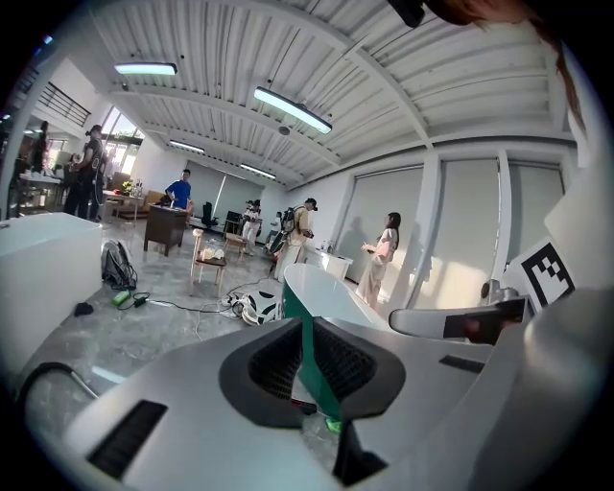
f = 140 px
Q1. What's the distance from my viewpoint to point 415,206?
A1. Close to 1.77 meters.

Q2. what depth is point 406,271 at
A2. Close to 1.58 meters.

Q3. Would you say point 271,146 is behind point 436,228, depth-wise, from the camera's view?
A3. Yes

